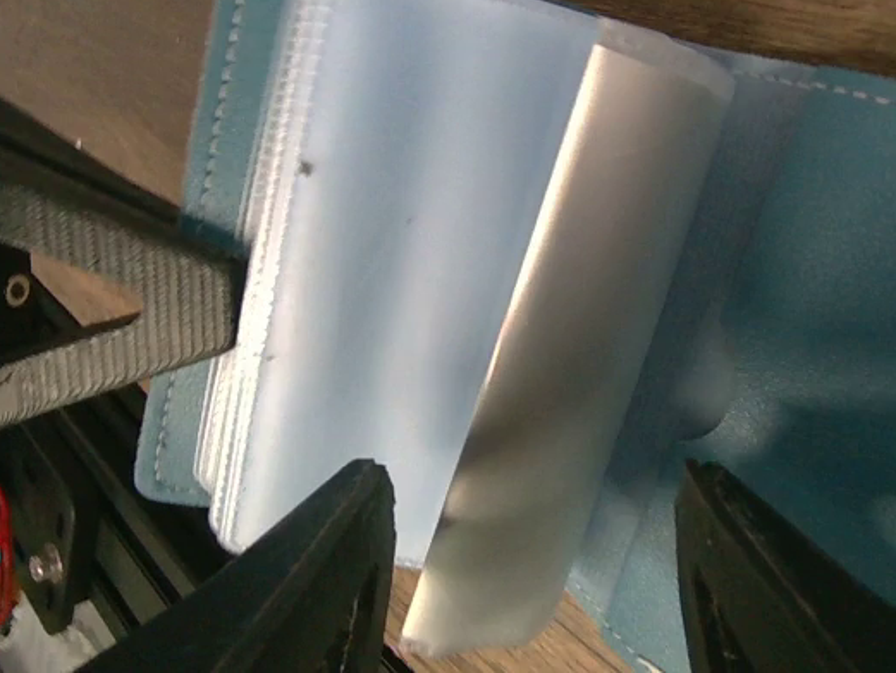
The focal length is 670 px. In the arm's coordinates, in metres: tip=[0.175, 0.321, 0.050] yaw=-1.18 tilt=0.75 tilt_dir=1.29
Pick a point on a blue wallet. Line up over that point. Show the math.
Blue wallet: at (865, 338)
Spot straight below the gripper: (603, 469)
Error right in the picture ≈ 0.036 m
Error up in the picture ≈ 0.023 m
Picture right, in the arm's axes = (cos(yaw), sin(yaw)) = (cos(-1.18), sin(-1.18)) = (0.381, -0.925)
Picture up, in the arm's axes = (-sin(yaw), cos(yaw)) = (0.925, 0.381)
Move = error right × picture right + error up × picture up = 0.036 × (0.381, -0.925) + 0.023 × (0.925, 0.381) = (0.035, -0.025) m
Goal = tip + move = (0.175, 0.321) + (0.035, -0.025) = (0.210, 0.296) m
Length of the move = √(0.035² + (-0.025)²) = 0.043 m
Lined up to begin with (within 0.02 m)? 0.043 ≥ 0.02, so no
